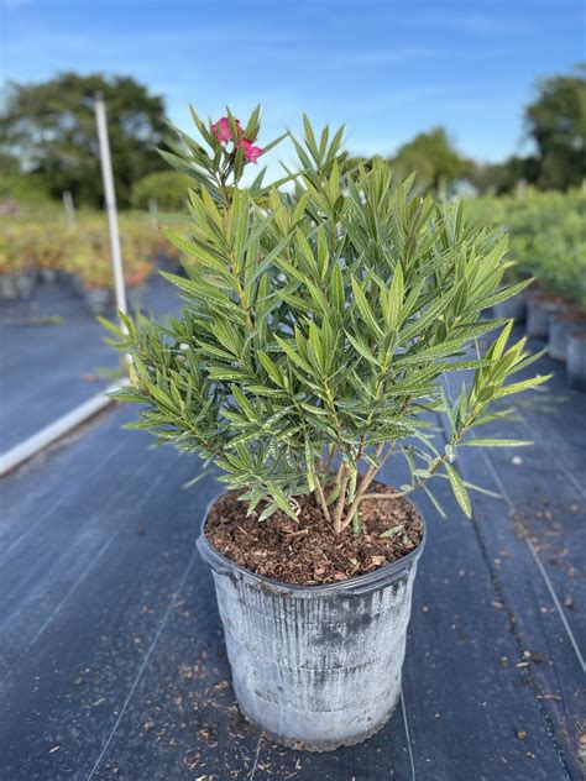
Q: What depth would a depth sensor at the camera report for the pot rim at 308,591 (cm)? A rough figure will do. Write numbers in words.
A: ninety-nine centimetres
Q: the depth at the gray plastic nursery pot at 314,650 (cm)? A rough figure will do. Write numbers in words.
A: one hundred three centimetres
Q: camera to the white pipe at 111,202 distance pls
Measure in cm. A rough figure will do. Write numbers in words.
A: two hundred forty-seven centimetres
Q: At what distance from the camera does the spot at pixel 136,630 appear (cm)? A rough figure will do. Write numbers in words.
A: one hundred thirty-two centimetres
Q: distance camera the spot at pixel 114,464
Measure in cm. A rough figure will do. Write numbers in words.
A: one hundred ninety-six centimetres
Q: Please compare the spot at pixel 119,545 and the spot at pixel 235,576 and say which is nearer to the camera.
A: the spot at pixel 235,576
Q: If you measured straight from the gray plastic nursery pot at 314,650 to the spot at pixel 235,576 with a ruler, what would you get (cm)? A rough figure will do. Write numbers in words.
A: fourteen centimetres
